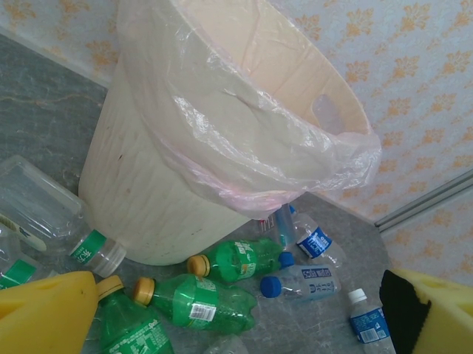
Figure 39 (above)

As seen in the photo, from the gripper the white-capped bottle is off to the left.
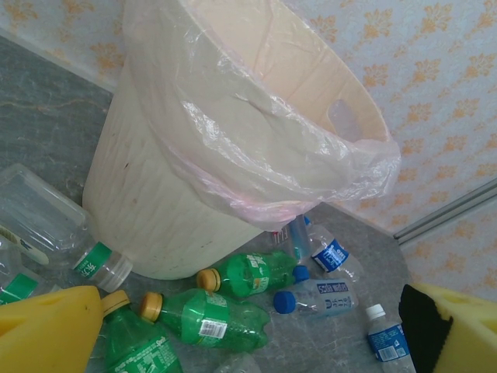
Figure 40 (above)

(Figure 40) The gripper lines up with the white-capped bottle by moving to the left.
